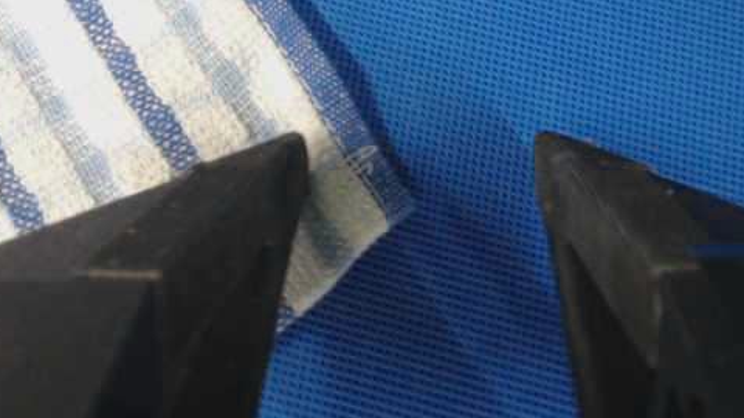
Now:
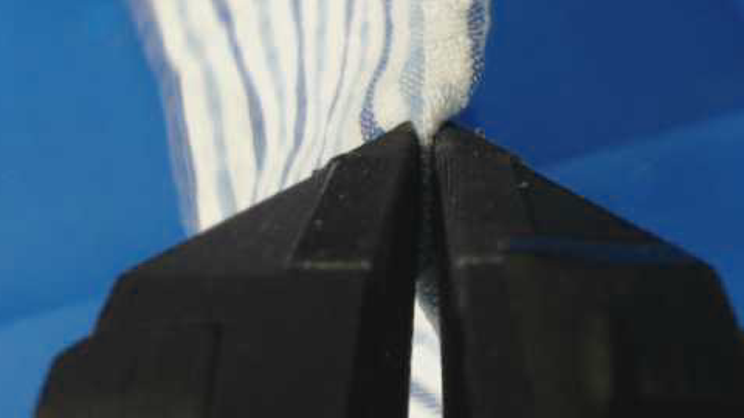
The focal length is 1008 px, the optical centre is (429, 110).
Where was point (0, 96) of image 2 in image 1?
out of view
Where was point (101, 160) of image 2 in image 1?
out of view
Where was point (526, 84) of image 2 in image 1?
out of view
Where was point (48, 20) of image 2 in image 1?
out of view
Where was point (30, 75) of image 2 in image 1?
out of view
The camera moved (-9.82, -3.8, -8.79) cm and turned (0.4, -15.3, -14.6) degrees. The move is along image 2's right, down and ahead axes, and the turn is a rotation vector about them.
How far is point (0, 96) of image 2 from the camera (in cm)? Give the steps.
Match in image 1: out of view, so can't triangulate
Depth ≈ 31.5 cm
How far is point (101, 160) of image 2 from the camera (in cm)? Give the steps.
Match in image 1: out of view, so can't triangulate
Depth ≈ 30.3 cm
